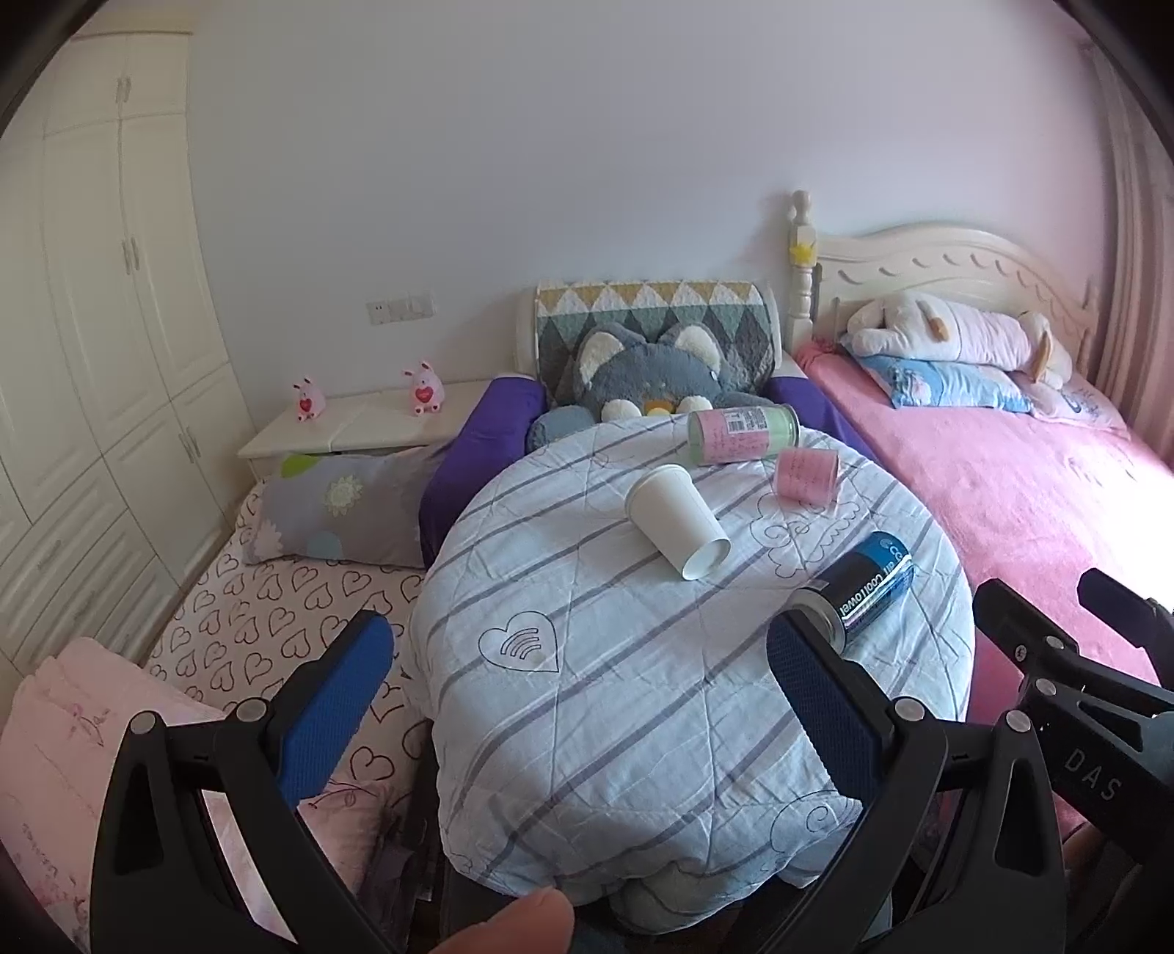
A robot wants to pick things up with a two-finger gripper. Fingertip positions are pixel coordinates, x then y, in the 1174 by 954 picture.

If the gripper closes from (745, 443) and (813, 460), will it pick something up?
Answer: No

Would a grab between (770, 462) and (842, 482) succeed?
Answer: Yes

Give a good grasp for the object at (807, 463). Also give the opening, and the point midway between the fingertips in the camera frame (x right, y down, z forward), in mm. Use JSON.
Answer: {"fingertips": [[768, 471], [839, 484]], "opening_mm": 85, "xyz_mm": [254, -6, 460]}

